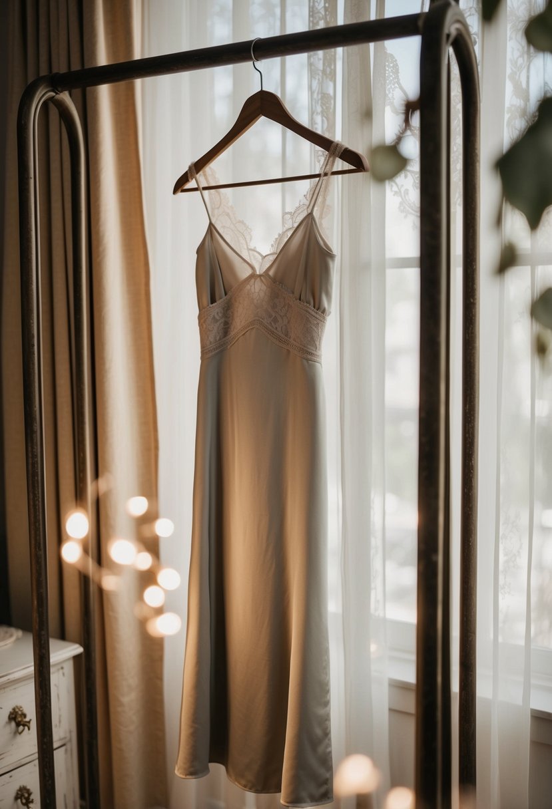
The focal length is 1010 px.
The Euclidean distance from the vertical metal pole at (439, 419) to the horizontal metal bar at (243, 52) measures 0.9 m.
From the lens, the horizontal metal bar is about 2.1 m away.
Measured across, the wooden hanger comes to 0.4 m.
Between the vertical metal pole at (439, 419) and the spaghetti strap at (325, 175), the lens is nearest to the vertical metal pole.
The z-distance from the camera to the wooden hanger is 2.3 m.
